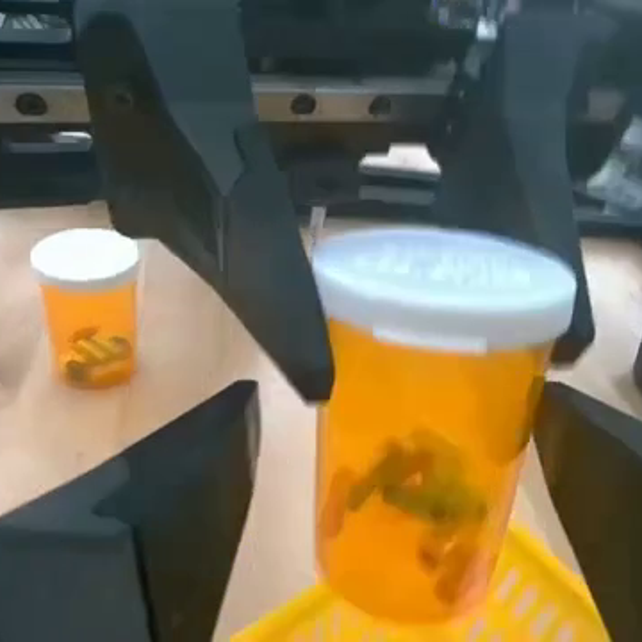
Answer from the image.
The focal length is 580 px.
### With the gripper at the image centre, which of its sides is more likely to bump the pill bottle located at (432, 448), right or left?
right

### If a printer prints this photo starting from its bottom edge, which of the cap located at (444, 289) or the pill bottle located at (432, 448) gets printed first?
the pill bottle

